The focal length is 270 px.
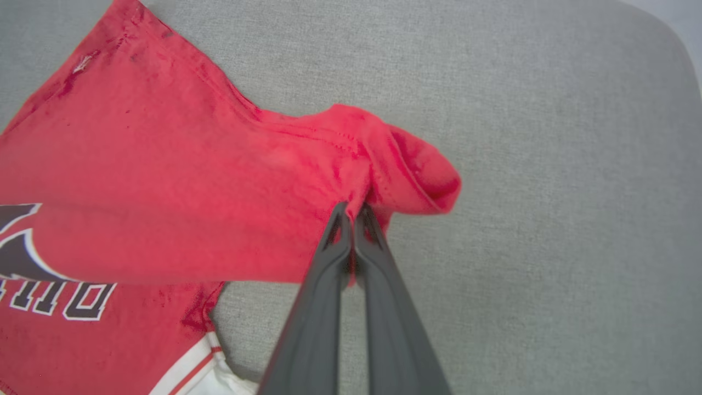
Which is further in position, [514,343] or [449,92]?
[449,92]

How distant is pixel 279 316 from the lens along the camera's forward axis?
0.185 metres

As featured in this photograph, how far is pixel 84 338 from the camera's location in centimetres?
17.0

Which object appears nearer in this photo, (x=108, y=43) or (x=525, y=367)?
(x=525, y=367)

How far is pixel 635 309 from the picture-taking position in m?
0.187

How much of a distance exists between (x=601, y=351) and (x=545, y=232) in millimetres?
93

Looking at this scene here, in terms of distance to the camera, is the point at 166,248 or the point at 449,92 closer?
the point at 166,248

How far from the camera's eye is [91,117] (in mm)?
202

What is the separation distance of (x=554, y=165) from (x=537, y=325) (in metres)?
0.120

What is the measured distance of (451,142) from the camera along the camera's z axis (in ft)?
0.676

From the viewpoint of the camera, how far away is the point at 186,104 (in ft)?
0.676

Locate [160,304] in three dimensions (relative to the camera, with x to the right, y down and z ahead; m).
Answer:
(-0.128, 0.075, 0.177)

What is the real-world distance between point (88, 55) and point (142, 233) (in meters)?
0.165

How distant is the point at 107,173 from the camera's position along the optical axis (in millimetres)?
192

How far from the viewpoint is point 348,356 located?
0.594ft

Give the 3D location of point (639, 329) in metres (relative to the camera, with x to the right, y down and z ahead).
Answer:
(0.215, 0.101, 0.184)

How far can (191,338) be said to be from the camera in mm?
173

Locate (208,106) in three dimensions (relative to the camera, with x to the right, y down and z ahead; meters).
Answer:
(-0.110, -0.069, 0.207)

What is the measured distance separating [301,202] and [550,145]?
7.87 inches

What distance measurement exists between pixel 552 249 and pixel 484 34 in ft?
0.616

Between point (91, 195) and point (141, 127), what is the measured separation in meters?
0.061
